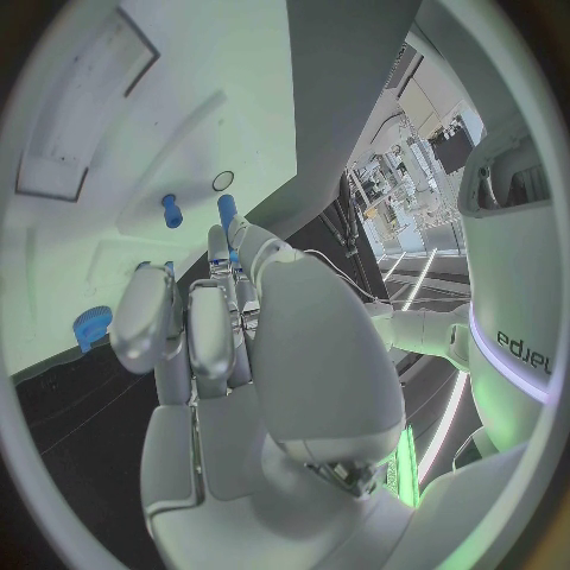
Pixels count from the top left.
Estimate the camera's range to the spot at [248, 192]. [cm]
About 18.2 cm from the camera.
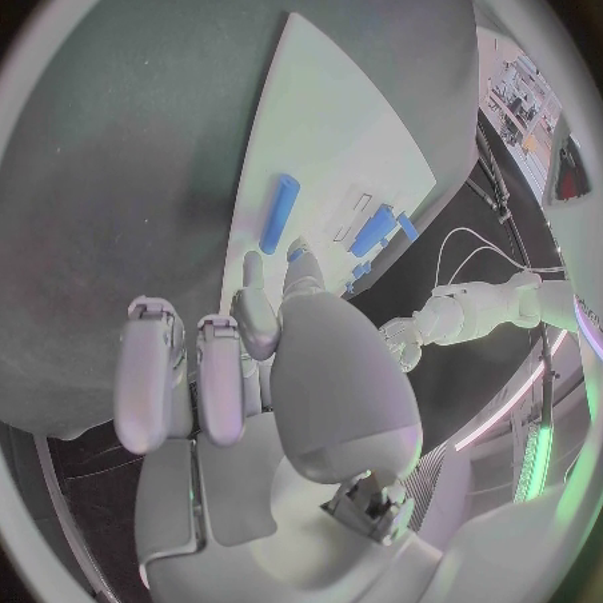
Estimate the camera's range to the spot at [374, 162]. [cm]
About 14.2 cm from the camera.
